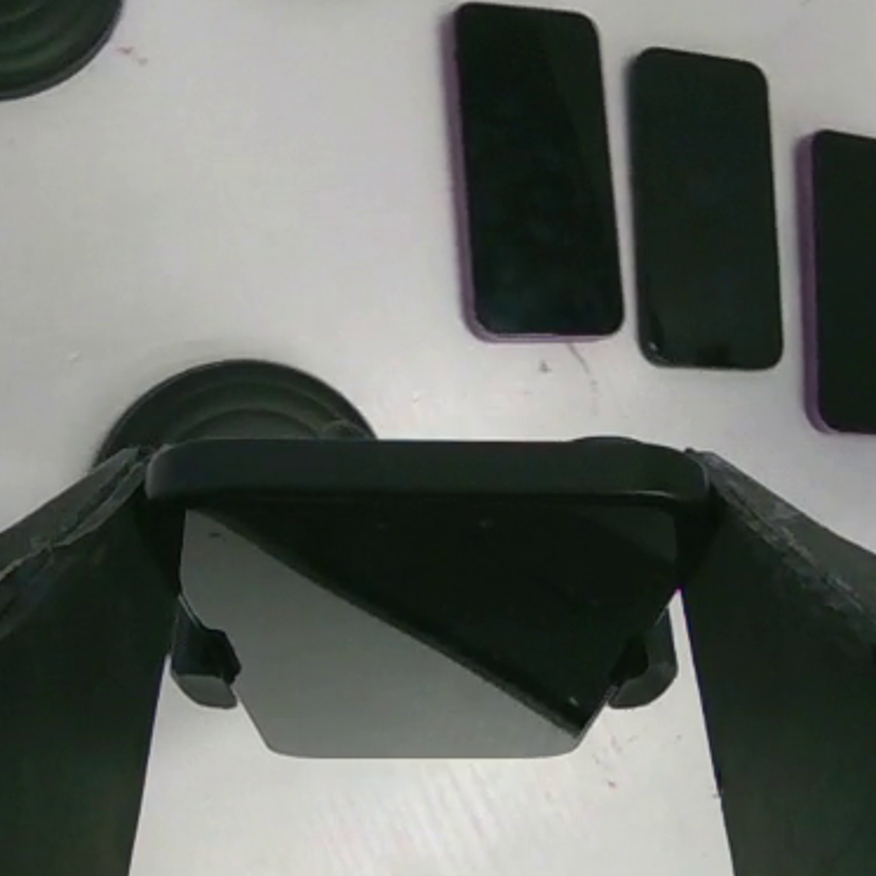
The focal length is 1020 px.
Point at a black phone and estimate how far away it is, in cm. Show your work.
Pixel: (867, 271)
Edge pixels: (865, 138), (874, 434)
Span in pixels = √((874 − 865)² + (434 − 138)²) = 296 px
True span ≈ 14.4 cm
Depth = focal length × true span ÷ span in pixels = 1020 × 14.4 ÷ 296 = 49.6 cm
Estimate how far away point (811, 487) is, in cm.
46.1
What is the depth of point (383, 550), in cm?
12.6
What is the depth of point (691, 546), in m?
0.13
